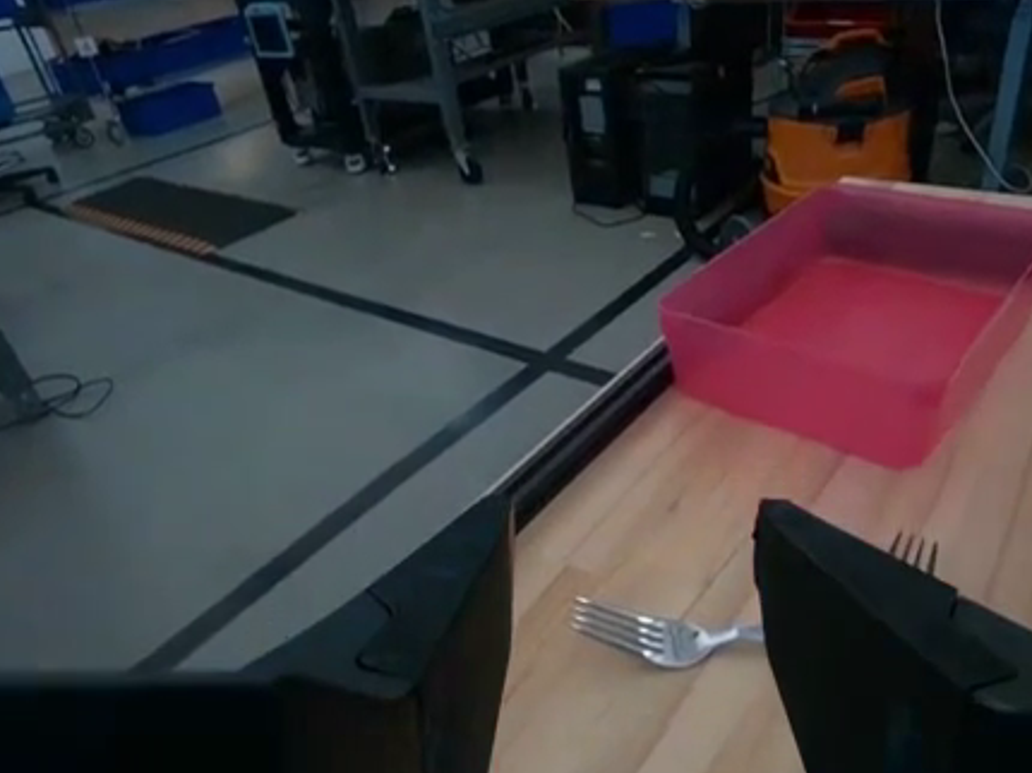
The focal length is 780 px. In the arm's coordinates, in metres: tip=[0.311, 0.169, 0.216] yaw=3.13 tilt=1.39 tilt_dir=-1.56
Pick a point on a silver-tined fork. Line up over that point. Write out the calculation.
Silver-tined fork: pixel (668, 642)
Where the gripper would land: below the image
Gap right in the image ≈ 0.008 m
Gap up in the image ≈ 0.174 m
Image right, in the arm's axes = (cos(yaw), sin(yaw)) = (cos(3.13), sin(3.13)) = (-1.000, 0.012)
Image up, in the arm's axes = (-sin(yaw), cos(yaw)) = (-0.012, -1.000)
Move = gap right × image right + gap up × image up = 0.008 × (-1.000, 0.012) + 0.174 × (-0.012, -1.000) = (-0.010, -0.174) m
Goal = tip + move = (0.311, 0.169) + (-0.010, -0.174) = (0.301, -0.005) m
Distance to move = √((-0.010)² + (-0.174)²) = 0.174 m
Lined up already (within 0.02 m)? 0.174 ≥ 0.02, so no
